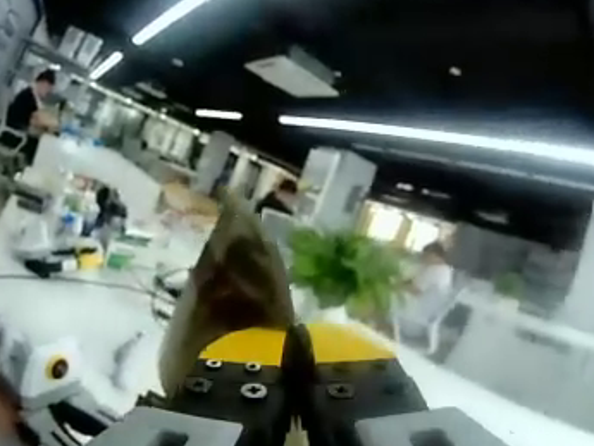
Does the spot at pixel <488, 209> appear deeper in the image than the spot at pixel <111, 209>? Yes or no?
yes
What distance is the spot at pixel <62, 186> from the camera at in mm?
That's 842 mm.
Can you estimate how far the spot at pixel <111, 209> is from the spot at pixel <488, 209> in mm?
Approximately 5272 mm.
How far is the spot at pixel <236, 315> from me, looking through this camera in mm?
That's 135 mm.
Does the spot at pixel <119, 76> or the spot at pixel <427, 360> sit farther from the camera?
The spot at pixel <119, 76> is more distant.
